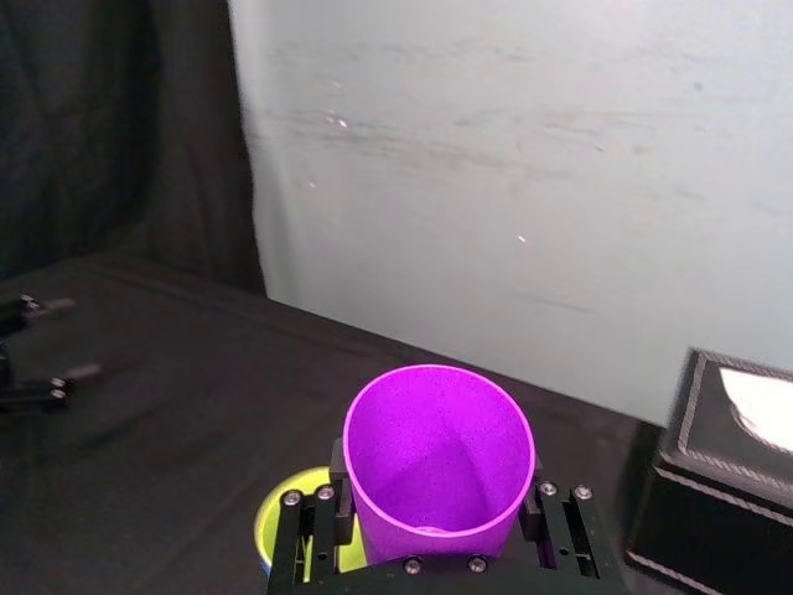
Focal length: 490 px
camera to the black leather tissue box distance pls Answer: 25.8 centimeters.
